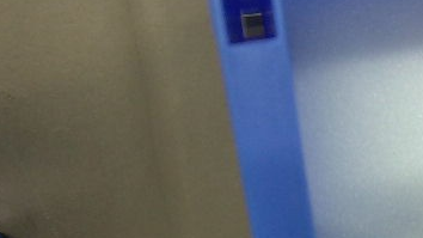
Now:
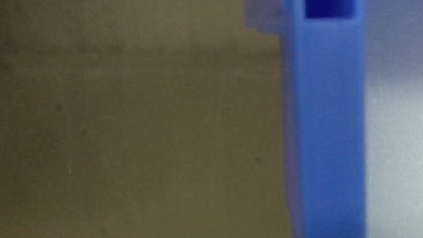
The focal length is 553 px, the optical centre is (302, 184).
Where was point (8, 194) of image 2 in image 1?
out of view
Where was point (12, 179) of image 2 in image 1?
out of view
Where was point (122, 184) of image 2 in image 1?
out of view
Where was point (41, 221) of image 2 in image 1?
out of view
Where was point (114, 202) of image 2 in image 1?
out of view
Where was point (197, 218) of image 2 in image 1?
out of view
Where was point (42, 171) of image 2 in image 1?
out of view
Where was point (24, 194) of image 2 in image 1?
out of view
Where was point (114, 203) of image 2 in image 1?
out of view
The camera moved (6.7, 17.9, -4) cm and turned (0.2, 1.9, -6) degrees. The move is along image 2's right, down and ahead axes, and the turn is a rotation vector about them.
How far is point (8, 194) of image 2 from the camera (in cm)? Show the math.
Match in image 1: out of view, so can't triangulate
Estimated depth: about 32.2 cm
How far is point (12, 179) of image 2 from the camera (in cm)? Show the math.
Match in image 1: out of view, so can't triangulate
Estimated depth: about 32.0 cm
